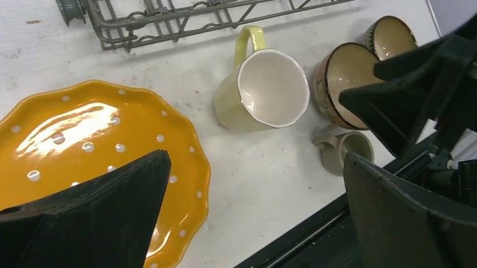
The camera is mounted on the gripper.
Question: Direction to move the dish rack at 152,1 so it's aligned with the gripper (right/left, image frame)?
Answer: right

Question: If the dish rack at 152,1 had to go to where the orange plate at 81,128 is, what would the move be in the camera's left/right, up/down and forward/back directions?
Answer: left by 31 mm, then down by 154 mm, then back by 88 mm

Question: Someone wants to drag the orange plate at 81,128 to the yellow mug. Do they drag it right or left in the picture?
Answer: right

